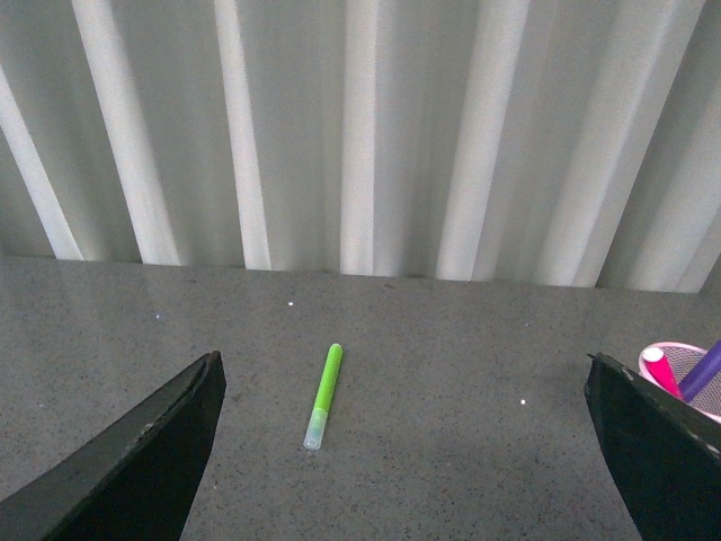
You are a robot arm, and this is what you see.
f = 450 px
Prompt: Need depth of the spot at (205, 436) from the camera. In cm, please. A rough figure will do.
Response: 9

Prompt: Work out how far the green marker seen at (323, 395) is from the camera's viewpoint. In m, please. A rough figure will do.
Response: 0.46

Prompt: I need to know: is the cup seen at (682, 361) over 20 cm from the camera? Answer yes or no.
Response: Yes.

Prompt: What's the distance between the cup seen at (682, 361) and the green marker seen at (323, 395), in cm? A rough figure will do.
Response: 34

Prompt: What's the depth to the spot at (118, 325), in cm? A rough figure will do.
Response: 56

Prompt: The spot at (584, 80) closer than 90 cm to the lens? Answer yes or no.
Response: Yes.

